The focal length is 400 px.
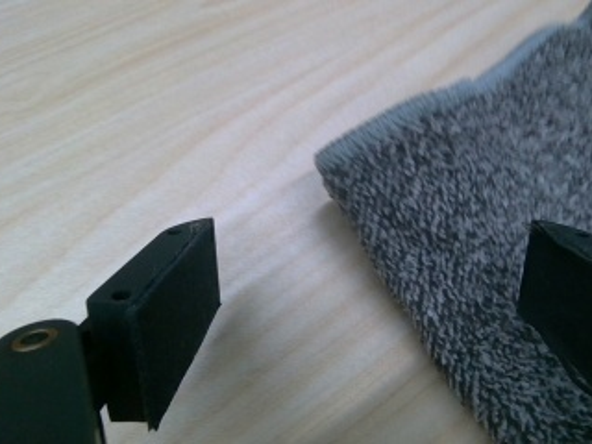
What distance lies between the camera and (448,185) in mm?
106

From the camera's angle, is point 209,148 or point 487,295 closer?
point 487,295

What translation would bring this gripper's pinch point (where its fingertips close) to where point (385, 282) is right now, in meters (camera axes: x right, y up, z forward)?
(0.004, -0.009, -0.005)

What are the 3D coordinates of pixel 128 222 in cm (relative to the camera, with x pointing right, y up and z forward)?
(-5.0, 0.0, 12.7)

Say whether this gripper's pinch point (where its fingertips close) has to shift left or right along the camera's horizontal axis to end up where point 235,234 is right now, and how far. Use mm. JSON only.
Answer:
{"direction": "left", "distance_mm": 39}

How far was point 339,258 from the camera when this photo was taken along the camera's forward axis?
0.119 m

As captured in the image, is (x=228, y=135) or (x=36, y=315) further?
(x=228, y=135)

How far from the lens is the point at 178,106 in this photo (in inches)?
5.77

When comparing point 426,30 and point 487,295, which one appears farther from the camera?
point 426,30

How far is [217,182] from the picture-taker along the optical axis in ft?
0.433

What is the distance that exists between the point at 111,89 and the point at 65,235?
0.058 m

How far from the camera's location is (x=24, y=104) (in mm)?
150

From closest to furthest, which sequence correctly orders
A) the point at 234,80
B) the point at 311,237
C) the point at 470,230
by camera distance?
the point at 470,230 → the point at 311,237 → the point at 234,80

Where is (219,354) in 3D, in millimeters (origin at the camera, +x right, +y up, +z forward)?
(-20, -35, 109)

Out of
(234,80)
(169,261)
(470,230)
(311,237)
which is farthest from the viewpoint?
(234,80)

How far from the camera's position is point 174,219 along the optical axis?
127 mm

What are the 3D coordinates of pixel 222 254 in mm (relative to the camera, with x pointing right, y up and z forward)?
(-21, -10, 121)

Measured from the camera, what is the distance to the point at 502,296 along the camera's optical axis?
0.304 ft

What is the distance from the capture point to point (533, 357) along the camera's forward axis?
8.6 centimetres

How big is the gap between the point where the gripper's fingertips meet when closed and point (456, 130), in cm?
4.6

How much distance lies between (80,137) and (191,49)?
0.053m

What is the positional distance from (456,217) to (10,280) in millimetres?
125

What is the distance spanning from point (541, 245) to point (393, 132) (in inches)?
2.03

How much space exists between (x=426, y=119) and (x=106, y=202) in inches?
4.02

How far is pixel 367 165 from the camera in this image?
0.355ft

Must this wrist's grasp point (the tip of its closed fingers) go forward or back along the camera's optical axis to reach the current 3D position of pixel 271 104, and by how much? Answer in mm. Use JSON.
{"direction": "forward", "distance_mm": 33}

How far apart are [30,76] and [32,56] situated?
0.011m
